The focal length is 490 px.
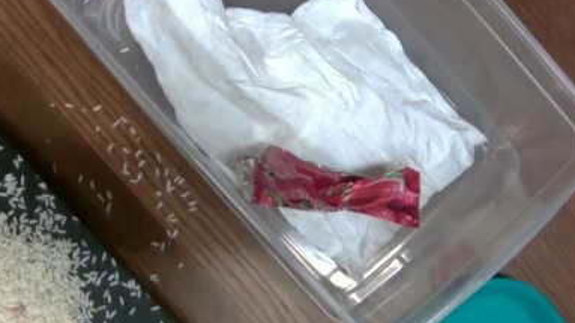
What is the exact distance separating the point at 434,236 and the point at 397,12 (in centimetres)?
16.9

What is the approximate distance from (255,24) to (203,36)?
4.5cm

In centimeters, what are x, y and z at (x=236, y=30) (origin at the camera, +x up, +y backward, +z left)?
(9.2, -34.8, 3.7)

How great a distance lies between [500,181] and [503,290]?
83 millimetres

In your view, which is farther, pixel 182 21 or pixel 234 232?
pixel 234 232

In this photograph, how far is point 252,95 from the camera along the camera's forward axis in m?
0.338

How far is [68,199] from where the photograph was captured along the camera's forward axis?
1.135ft

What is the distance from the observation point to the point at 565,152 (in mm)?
309

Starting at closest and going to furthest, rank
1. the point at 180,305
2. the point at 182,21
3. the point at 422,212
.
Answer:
the point at 182,21 → the point at 180,305 → the point at 422,212

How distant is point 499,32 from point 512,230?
11.4 centimetres

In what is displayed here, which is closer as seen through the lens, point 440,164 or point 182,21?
point 182,21

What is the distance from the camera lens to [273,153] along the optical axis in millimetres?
331

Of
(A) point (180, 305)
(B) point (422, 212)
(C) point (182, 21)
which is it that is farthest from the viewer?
(B) point (422, 212)

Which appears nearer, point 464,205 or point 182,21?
point 182,21

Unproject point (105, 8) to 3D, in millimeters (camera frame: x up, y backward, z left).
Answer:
(113, -354, 134)

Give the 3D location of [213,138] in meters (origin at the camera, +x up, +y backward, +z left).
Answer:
(0.016, -0.348, 0.053)

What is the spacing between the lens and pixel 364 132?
0.359 metres

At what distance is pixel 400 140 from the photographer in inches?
14.32

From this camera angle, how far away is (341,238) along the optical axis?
35.7 cm

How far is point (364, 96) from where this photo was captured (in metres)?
0.356

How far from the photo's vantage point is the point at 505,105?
359 millimetres

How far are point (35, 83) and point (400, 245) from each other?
0.297 meters

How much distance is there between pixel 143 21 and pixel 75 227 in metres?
0.157
